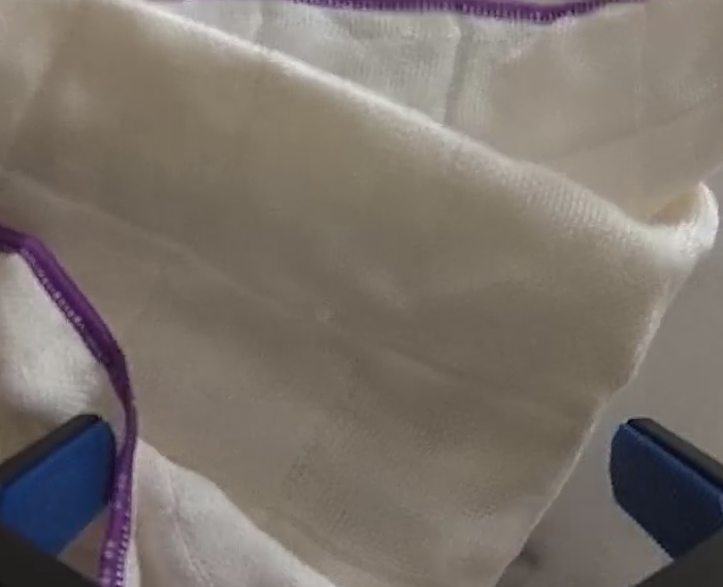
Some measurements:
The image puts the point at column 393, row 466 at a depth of 162 millimetres.
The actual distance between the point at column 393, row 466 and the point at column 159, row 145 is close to 88 millimetres.
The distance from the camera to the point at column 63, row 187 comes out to 172 millimetres.
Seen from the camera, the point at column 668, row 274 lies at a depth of 144 millimetres.
